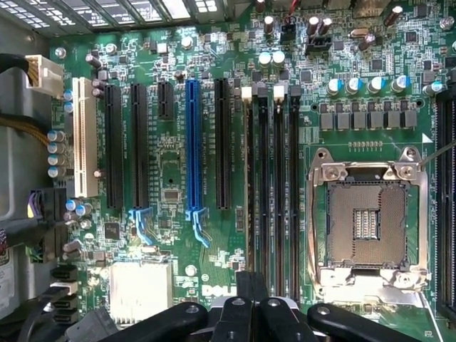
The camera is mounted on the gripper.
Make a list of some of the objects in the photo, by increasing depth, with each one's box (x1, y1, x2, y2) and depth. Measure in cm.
- cylindrical capacitor: [383, 6, 403, 27], 17.2 cm
- black expansion slot: [436, 81, 456, 325], 17.3 cm
- cylindrical capacitor: [358, 33, 376, 51], 17.4 cm
- cylindrical capacitor: [390, 75, 410, 93], 17.6 cm
- cylindrical capacitor: [318, 18, 332, 35], 17.7 cm
- cylindrical capacitor: [367, 76, 385, 94], 17.8 cm
- cylindrical capacitor: [306, 16, 319, 36], 17.9 cm
- cylindrical capacitor: [346, 78, 362, 95], 18.0 cm
- cylindrical capacitor: [326, 78, 343, 95], 18.2 cm
- cylindrical capacitor: [264, 16, 274, 35], 18.2 cm
- cylindrical capacitor: [272, 51, 285, 68], 18.6 cm
- black expansion slot: [214, 78, 231, 209], 19.1 cm
- white PCI slot: [73, 78, 98, 197], 19.9 cm
- black expansion slot: [130, 83, 150, 209], 20.2 cm
- cylindrical capacitor: [86, 54, 102, 69], 20.3 cm
- black expansion slot: [105, 85, 124, 209], 20.3 cm
- cylindrical capacitor: [47, 130, 66, 142], 20.8 cm
- cylindrical capacitor: [47, 142, 66, 154], 20.9 cm
- cylindrical capacitor: [48, 166, 66, 178], 20.9 cm
- cylindrical capacitor: [48, 154, 66, 166], 20.9 cm

